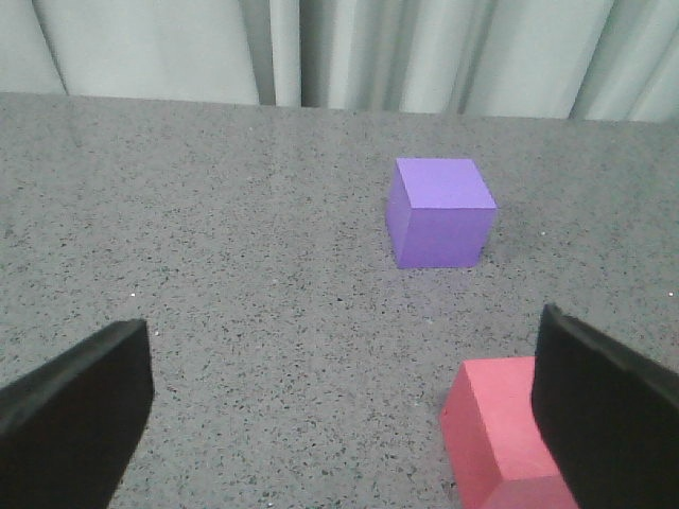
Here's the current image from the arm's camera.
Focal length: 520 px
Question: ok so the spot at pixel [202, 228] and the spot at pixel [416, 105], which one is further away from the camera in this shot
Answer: The spot at pixel [416, 105]

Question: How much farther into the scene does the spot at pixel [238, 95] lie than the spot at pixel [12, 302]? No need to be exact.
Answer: 216 millimetres

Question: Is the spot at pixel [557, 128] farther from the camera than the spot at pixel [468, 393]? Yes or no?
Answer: Yes

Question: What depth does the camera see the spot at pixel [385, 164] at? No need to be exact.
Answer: 494 millimetres

